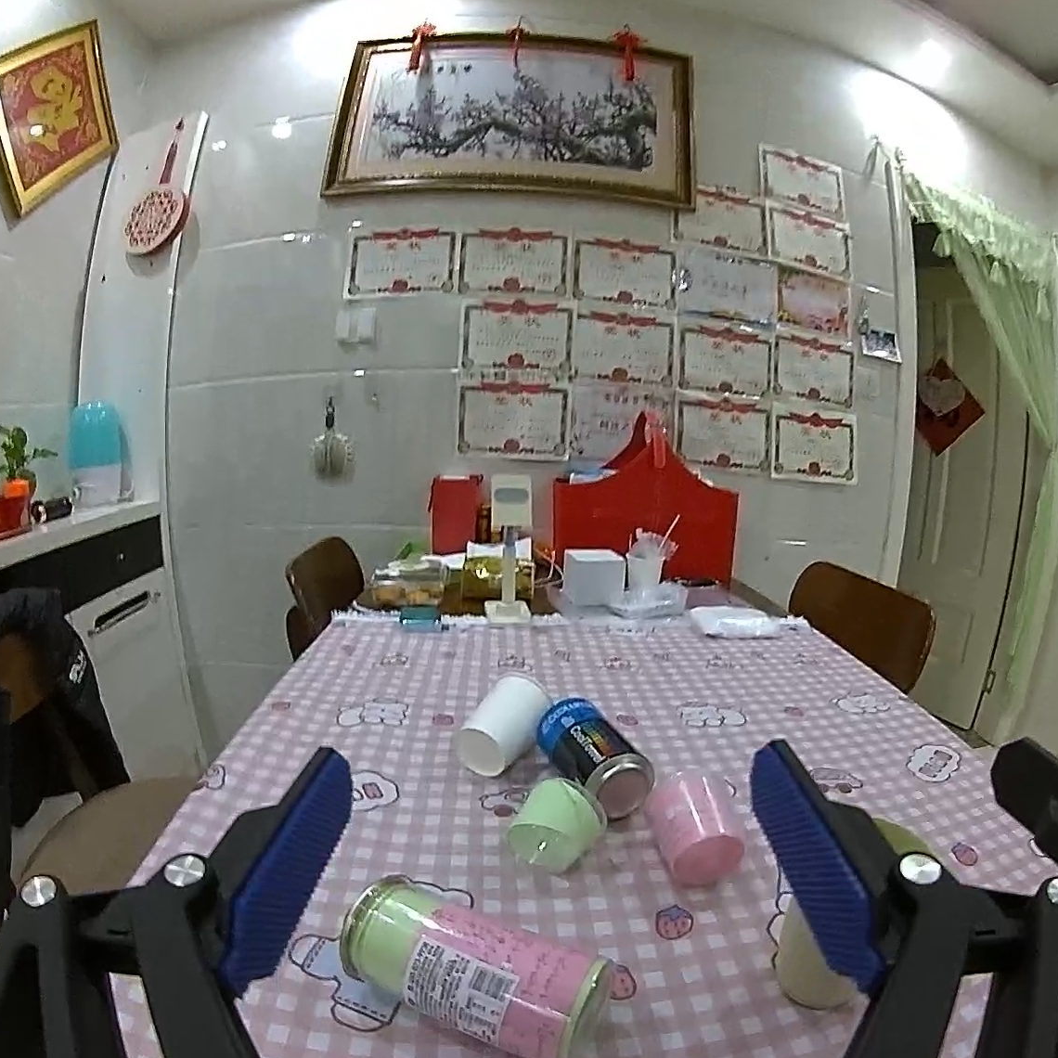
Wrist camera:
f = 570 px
### Approaching the white paper cup at (499, 728) to sweep it apart from the pink cup at (695, 825): come at it from the right or left, in camera terms?
right

### To nest the white paper cup at (499, 728) onto the pink cup at (695, 825), which horizontal direction must the white paper cup at (499, 728) move as the camera sees it: left or right?
right

